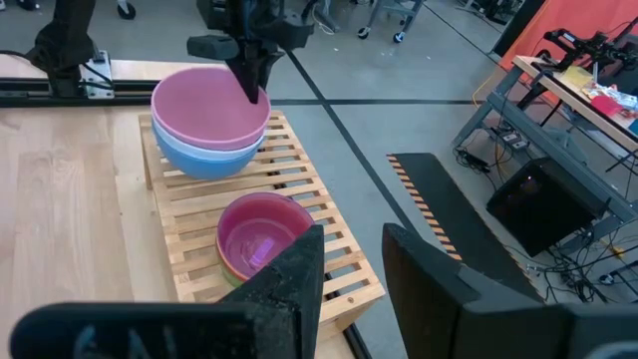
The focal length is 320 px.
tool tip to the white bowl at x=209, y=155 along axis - 283 mm
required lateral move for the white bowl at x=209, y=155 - left
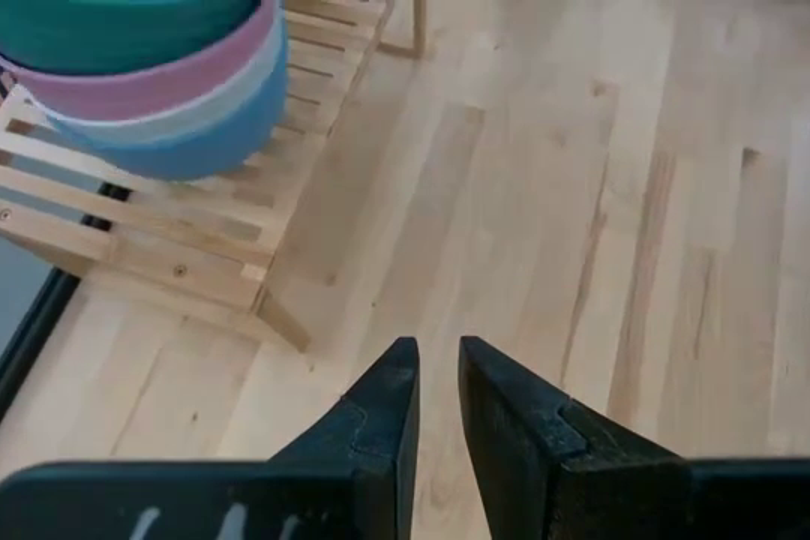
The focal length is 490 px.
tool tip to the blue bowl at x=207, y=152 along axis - 184 mm
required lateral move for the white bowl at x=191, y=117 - left
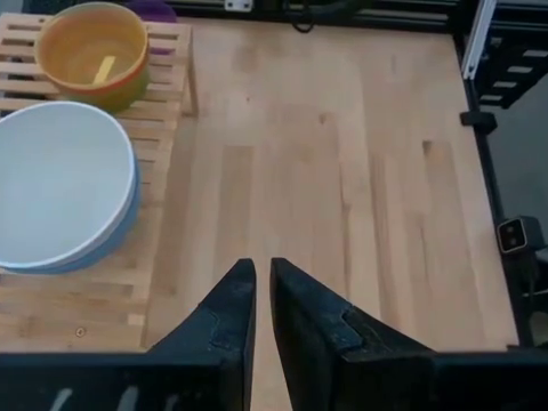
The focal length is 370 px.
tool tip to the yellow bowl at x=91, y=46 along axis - 383 mm
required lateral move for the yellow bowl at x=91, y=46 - left
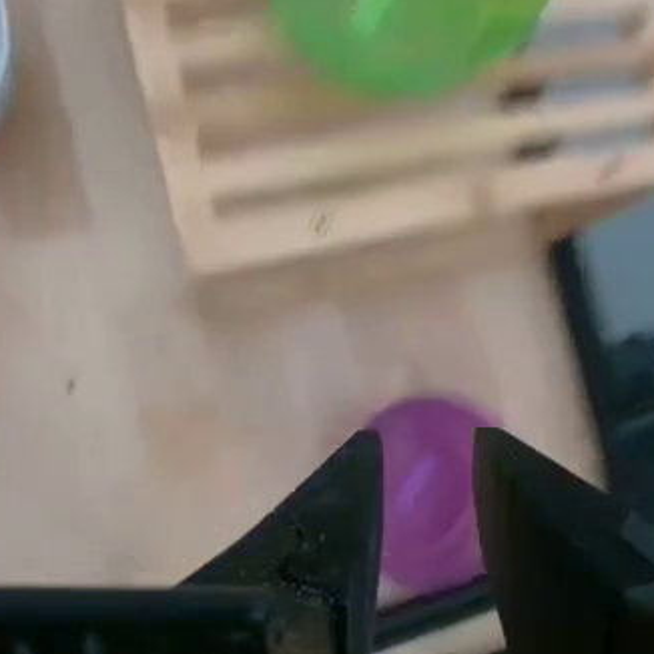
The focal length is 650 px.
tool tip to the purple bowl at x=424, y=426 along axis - 289 mm
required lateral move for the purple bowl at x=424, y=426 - right
